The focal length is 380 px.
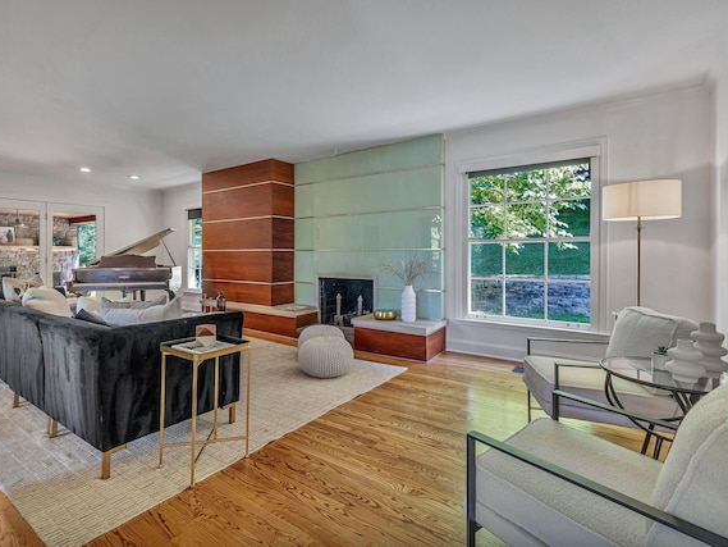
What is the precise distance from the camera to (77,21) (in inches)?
88.5

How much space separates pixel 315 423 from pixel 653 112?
3.89 meters

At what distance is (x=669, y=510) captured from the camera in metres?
0.90

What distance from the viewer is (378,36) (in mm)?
2505

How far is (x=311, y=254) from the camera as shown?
5740 millimetres

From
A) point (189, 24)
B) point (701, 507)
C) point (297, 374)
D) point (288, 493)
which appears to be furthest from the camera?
point (297, 374)

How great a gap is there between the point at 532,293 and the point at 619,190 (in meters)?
1.47

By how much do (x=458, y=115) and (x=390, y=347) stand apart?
2580 millimetres

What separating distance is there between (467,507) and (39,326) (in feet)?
7.92

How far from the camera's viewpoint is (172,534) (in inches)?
60.2

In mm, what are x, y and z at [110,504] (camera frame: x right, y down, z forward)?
(-1155, 1049, 1690)

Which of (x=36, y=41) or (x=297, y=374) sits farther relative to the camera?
(x=297, y=374)

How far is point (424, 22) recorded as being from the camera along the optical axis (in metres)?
2.36

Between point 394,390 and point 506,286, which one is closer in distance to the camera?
point 394,390

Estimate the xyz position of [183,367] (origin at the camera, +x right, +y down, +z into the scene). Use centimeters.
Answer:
(-106, 55, 219)

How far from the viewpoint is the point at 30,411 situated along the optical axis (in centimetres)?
263

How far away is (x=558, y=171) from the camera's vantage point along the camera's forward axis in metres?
4.00

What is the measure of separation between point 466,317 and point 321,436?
102 inches

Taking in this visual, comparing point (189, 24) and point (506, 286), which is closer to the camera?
point (189, 24)

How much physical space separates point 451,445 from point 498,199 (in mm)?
2911

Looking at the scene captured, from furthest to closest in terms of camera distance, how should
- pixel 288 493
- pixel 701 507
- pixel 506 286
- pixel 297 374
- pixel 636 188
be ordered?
pixel 506 286
pixel 297 374
pixel 636 188
pixel 288 493
pixel 701 507

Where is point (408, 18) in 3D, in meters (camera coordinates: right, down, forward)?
(0.27, -1.54, 2.32)

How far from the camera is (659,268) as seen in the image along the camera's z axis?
137 inches
